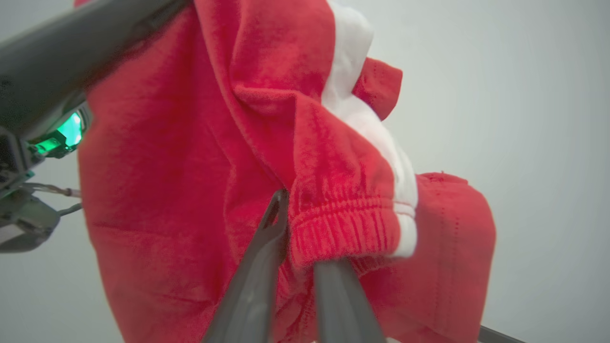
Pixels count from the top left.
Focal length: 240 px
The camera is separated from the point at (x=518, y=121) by 0.361 m.
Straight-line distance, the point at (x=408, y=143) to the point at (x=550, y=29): 0.264 m.
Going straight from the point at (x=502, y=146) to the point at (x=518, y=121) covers 0.044 m.
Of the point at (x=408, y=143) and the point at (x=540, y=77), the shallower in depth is the point at (x=540, y=77).
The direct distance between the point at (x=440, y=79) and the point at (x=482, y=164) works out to 0.170 m.
